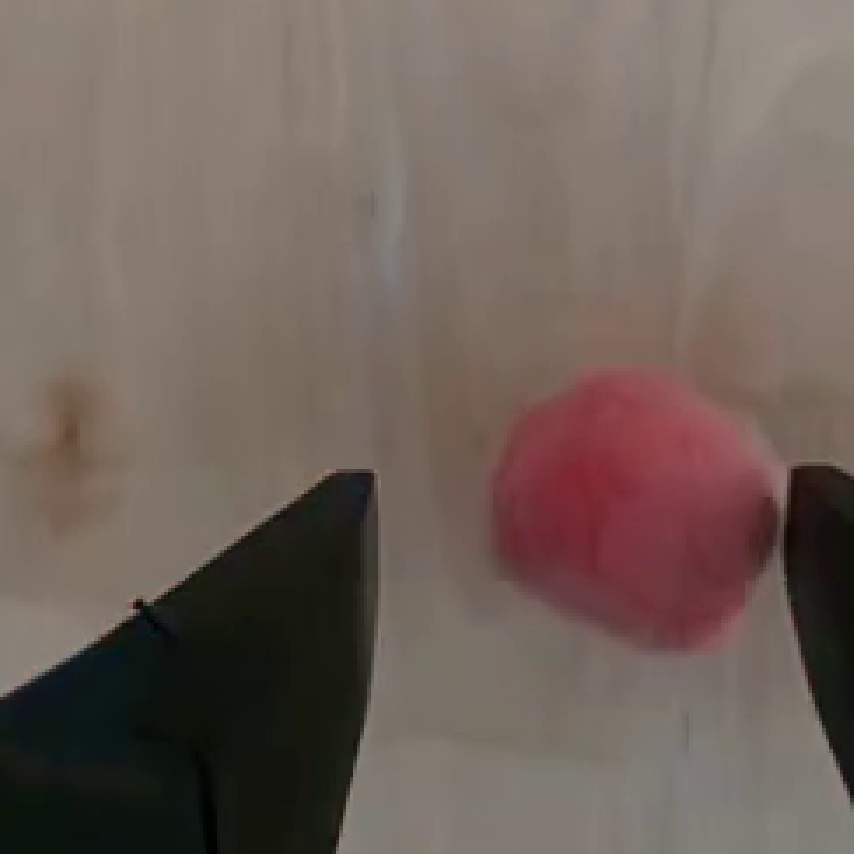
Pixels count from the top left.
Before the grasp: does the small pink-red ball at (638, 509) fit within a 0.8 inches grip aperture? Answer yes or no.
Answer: No.
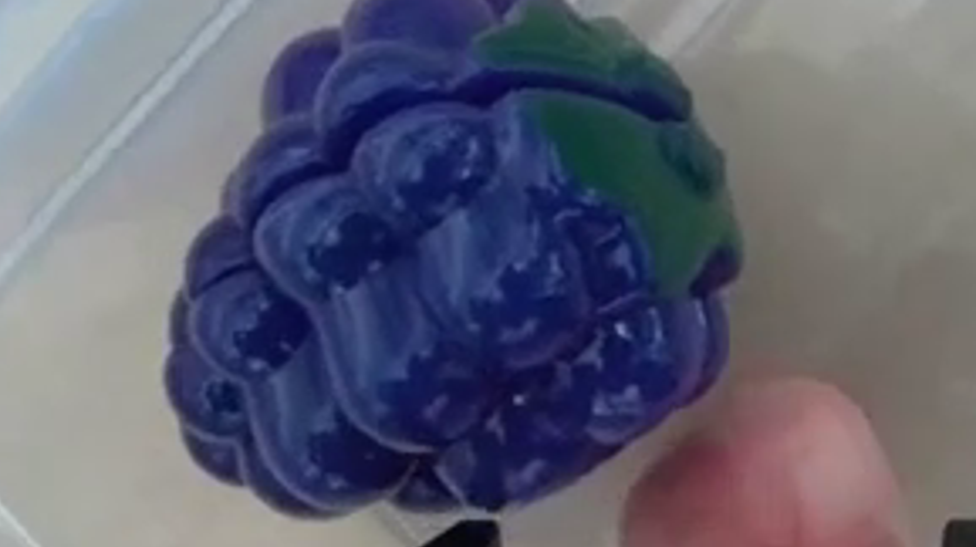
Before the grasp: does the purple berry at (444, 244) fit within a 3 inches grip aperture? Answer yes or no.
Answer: Yes.
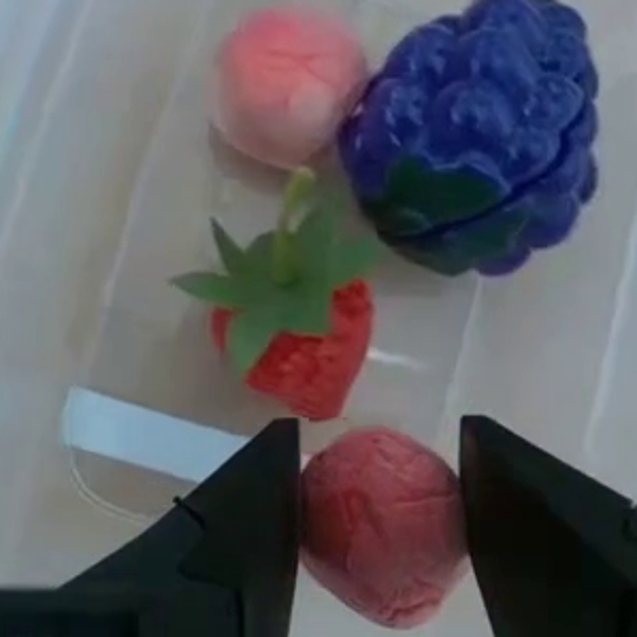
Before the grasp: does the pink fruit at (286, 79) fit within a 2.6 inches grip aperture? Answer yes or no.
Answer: Yes.
